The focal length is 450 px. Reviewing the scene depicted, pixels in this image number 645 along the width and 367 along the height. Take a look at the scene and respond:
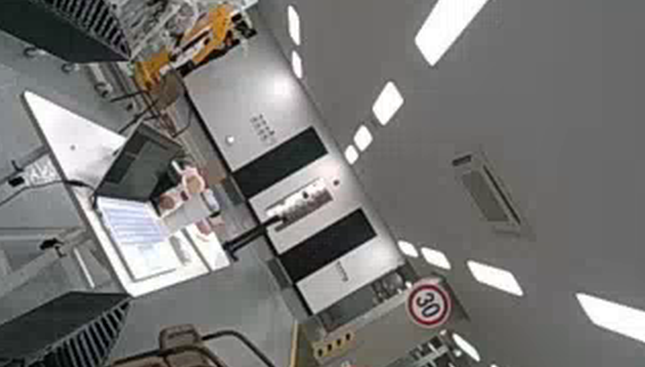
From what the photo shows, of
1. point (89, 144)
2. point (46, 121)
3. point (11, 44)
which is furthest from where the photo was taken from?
point (11, 44)

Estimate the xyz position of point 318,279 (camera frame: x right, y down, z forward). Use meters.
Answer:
(-0.106, 2.125, 9.893)

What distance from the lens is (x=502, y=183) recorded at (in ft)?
12.953

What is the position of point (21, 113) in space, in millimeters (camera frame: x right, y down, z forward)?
(-1801, -417, 2511)

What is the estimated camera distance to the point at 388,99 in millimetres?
5370

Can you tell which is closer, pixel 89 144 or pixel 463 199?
pixel 89 144

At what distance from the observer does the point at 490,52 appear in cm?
306.1

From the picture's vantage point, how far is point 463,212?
529.4 centimetres

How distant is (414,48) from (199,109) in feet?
18.321

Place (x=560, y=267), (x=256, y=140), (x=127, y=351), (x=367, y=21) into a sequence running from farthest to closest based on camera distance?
1. (x=256, y=140)
2. (x=367, y=21)
3. (x=560, y=267)
4. (x=127, y=351)

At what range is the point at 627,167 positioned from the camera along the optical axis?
8.222ft

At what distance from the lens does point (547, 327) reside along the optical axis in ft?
15.990

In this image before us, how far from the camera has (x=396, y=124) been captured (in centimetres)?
576.0

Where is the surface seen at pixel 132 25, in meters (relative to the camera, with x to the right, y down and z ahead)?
(-2.157, -1.789, 4.838)

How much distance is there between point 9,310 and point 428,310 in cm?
401.7

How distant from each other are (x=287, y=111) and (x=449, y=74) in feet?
18.393

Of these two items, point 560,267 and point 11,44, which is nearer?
point 11,44

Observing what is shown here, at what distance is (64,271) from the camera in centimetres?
205.1

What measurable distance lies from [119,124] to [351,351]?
5.691 metres

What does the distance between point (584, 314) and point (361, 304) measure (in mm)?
6595

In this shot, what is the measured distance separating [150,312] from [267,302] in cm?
418.5

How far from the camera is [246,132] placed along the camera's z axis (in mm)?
8919

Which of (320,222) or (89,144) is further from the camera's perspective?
(320,222)
